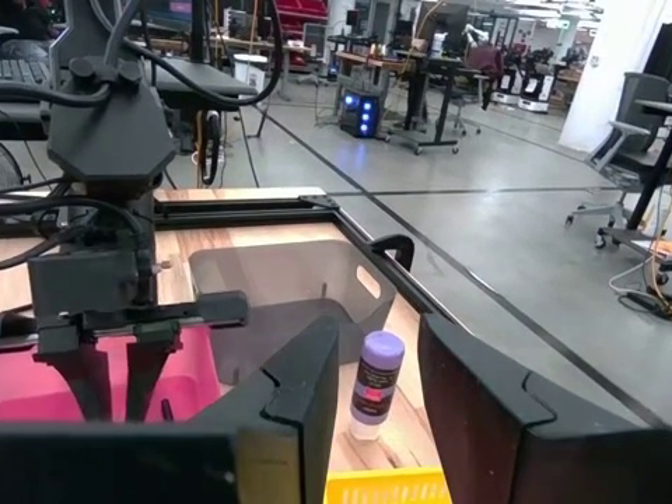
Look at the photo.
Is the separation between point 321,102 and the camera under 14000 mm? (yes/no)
yes
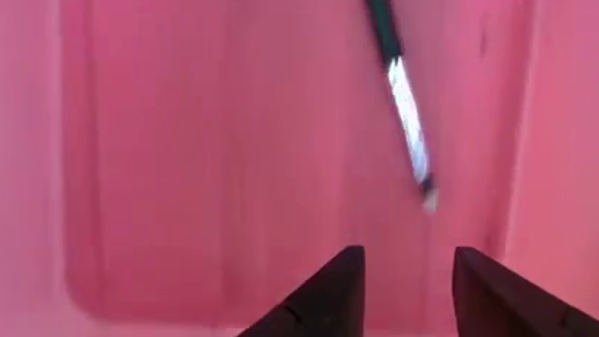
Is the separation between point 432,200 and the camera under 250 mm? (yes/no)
yes
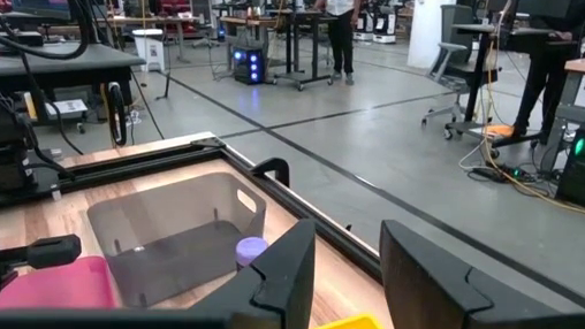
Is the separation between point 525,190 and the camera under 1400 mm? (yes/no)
no
